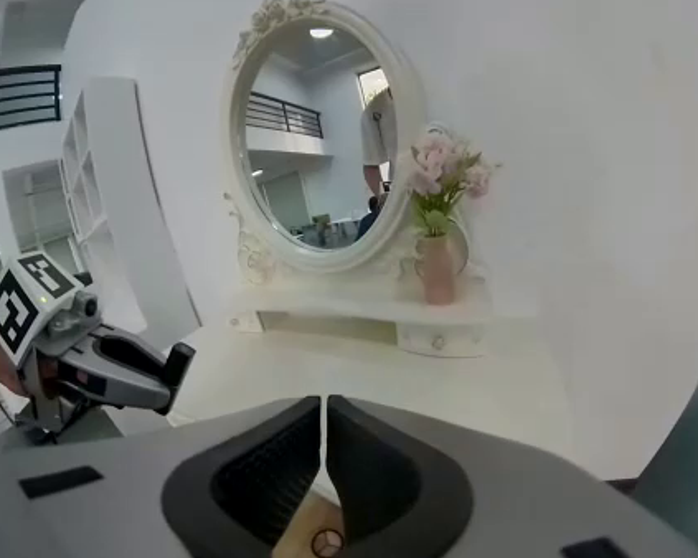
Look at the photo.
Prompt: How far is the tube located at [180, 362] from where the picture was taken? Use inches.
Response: About 7.4 in.

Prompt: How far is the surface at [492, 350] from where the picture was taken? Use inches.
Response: About 17.5 in.

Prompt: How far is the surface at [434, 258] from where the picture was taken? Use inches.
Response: About 17.8 in.

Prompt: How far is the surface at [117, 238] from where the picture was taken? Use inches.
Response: About 30.9 in.

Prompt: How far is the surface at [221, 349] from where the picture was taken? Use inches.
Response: About 24.9 in.

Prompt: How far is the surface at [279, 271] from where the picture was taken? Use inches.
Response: About 28.2 in.

